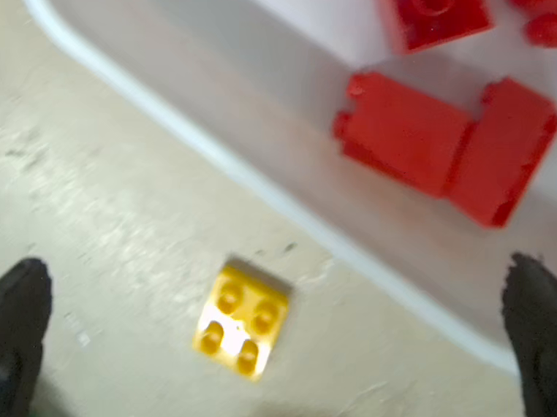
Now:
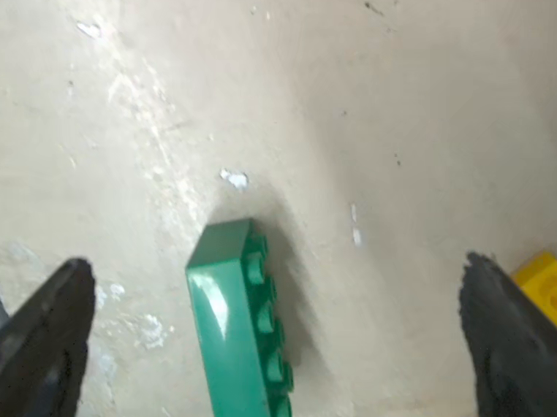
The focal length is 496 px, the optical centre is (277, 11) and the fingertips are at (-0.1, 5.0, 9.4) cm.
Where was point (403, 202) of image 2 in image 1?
[103, 291]
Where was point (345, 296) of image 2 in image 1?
[98, 394]
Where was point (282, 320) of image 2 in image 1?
out of view
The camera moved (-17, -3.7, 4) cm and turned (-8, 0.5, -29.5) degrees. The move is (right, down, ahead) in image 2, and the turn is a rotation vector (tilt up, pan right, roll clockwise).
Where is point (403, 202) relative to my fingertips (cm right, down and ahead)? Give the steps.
Match in image 1: (103, 291)
Lens distortion: small
Without the rotation = (103, 291) rotated by (8, -0.5, 29.5) degrees = (14, 96)
Disparity in x = 14 − 403 = -389 px
Pixels from centre = 14 − 277 = -263 px
Depth = (focal length × move right − pixels from centre × move ahead) / disparity = (496 × (-17) − (-263) × 4) / (-389) = (-8432 − (-1052)) / (-389) = -7380 / (-389) = 19.0 cm
Right of the camera ≈ 4.8 cm
Down from the camera ≈ 6.9 cm
Offset = (right, down, depth) − fingertips = (4.8, 6.9, 19.0) − (-0.1, 5.0, 9.4) = (4.9, 1.9, 9.6) cm
If I closed now, would that point be between the fingertips? no
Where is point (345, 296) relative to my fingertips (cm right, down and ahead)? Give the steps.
Match in image 1: (98, 394)
Lens distortion: small
Without the rotation = (98, 394) rotated by (8, -0.5, 29.5) degrees = (-30, 174)
Disparity in x = -30 − 345 = -375 px
Pixels from centre = -30 − 277 = -307 px
Depth = (focal length × move right − pixels from centre × move ahead) / disparity = (496 × (-17) − (-307) × 4) / (-375) = (-8432 − (-1228)) / (-375) = -7204 / (-375) = 19.2 cm
Right of the camera ≈ 2.6 cm
Down from the camera ≈ 10.4 cm
Offset = (right, down, depth) − fingertips = (2.6, 10.4, 19.2) − (-0.1, 5.0, 9.4) = (2.7, 5.4, 9.8) cm
If I closed now, would that point be between the fingertips? no
